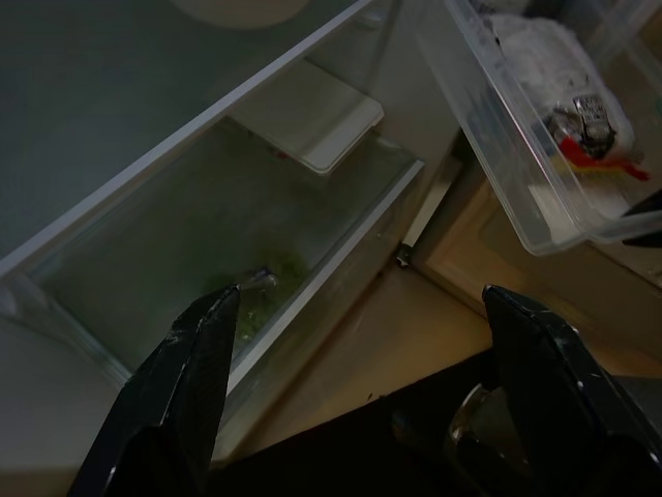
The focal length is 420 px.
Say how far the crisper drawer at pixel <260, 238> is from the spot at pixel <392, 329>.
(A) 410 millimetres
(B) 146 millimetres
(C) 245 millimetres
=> (A) 410 millimetres
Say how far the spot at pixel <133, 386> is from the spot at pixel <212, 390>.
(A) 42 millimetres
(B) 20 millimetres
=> (B) 20 millimetres
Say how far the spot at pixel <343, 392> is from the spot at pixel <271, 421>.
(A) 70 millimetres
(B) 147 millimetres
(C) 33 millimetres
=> (B) 147 millimetres
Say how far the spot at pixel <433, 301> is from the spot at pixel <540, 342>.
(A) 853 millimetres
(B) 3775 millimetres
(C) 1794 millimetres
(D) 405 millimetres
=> (A) 853 millimetres
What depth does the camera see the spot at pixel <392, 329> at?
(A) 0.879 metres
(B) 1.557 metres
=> (A) 0.879 metres
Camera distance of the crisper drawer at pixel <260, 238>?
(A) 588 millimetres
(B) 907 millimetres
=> (A) 588 millimetres
